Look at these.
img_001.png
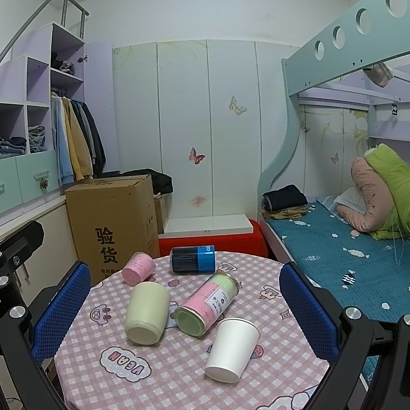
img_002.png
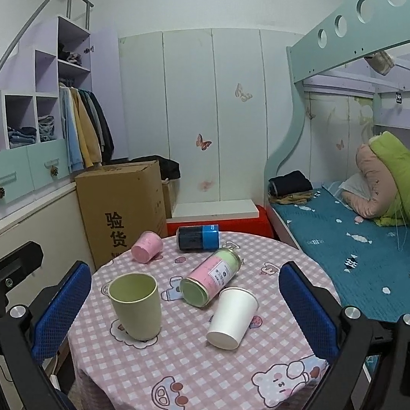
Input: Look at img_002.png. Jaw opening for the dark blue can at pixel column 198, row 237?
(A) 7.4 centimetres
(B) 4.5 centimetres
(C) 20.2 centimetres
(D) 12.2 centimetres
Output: A
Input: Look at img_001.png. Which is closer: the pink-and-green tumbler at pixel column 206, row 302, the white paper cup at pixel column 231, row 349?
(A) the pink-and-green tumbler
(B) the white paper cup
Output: B
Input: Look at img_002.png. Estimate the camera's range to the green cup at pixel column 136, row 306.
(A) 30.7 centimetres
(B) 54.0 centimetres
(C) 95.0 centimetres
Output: A
